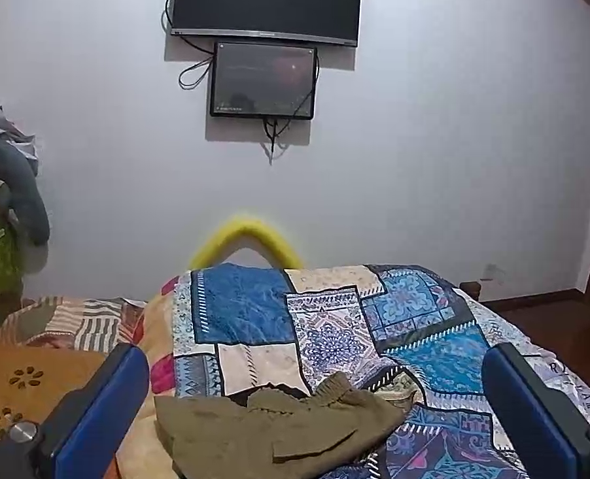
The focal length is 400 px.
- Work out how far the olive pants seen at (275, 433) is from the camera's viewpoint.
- ~0.516m.
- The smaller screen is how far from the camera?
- ~1.412m.
